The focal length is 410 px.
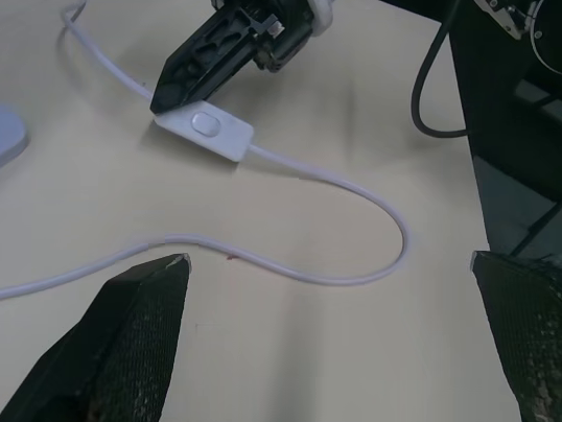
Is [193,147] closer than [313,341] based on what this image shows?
No

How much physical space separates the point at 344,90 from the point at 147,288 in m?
0.333

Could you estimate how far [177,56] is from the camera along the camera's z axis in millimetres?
248

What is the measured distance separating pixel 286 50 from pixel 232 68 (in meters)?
0.034

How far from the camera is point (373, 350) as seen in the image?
20.6cm

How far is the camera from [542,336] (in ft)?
0.234

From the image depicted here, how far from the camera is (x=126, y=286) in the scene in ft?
0.249

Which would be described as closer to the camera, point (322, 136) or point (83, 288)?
point (83, 288)

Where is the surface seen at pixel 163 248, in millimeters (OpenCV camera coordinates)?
(-61, 20, 219)

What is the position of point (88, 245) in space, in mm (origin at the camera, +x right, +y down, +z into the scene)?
(-96, 18, 210)

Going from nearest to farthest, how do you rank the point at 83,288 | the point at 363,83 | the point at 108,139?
the point at 83,288 < the point at 108,139 < the point at 363,83

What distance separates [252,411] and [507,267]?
13.1cm

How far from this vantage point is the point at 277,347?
0.197m

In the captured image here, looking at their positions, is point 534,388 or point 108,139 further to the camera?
point 108,139

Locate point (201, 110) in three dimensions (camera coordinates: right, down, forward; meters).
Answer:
(-0.049, -0.062, 0.258)

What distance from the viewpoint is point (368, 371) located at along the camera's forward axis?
198 millimetres

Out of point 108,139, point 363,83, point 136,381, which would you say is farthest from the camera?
point 363,83

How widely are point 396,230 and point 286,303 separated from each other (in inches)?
3.83

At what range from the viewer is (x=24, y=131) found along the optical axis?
243 millimetres

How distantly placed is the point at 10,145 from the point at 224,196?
0.389ft

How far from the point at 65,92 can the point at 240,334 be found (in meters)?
0.205

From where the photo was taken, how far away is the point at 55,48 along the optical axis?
1.028 ft

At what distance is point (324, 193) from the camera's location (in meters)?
0.276
